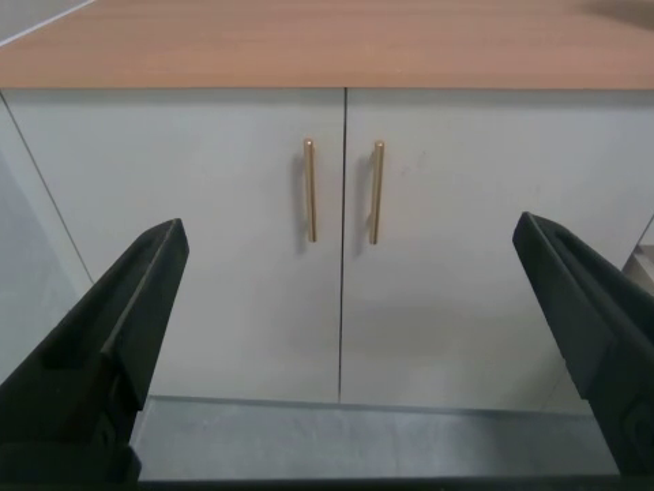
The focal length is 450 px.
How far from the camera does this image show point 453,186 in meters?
0.553

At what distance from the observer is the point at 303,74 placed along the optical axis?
468 mm

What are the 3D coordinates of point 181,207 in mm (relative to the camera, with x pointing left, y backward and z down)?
(196, -587, -50)

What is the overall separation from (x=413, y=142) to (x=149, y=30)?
1.388 feet

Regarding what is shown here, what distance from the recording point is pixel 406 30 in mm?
630

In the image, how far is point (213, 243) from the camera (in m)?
0.625

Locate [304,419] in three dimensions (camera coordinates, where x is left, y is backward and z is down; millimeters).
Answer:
(52, -977, 392)

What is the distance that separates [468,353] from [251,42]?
60.5cm

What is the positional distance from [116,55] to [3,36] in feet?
0.552

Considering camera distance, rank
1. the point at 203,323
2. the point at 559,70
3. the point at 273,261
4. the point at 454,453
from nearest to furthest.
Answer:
1. the point at 559,70
2. the point at 273,261
3. the point at 203,323
4. the point at 454,453

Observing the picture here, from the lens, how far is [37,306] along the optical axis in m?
0.620

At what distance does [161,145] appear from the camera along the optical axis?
0.529 meters

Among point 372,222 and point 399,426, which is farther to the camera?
point 399,426

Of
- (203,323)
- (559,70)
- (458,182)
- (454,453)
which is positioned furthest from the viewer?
(454,453)

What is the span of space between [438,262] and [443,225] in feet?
0.220

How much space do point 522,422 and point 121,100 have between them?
0.990m

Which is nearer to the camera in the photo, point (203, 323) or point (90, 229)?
point (90, 229)

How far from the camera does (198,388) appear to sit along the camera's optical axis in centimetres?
86.6

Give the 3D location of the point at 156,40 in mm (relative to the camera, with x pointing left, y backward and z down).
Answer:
(229, -580, -274)

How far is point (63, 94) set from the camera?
49.4cm

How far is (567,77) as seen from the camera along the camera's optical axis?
18.17 inches

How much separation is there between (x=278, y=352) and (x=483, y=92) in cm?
54.0

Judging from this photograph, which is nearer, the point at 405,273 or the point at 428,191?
the point at 428,191
